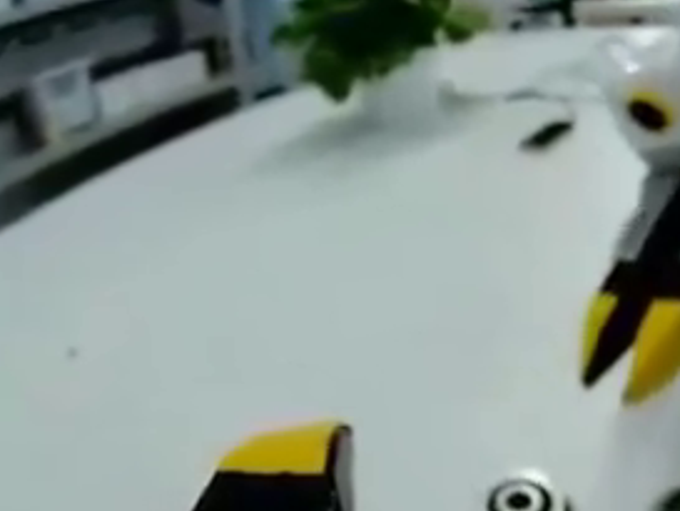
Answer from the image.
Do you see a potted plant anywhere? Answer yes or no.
yes
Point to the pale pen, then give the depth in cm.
not in the image
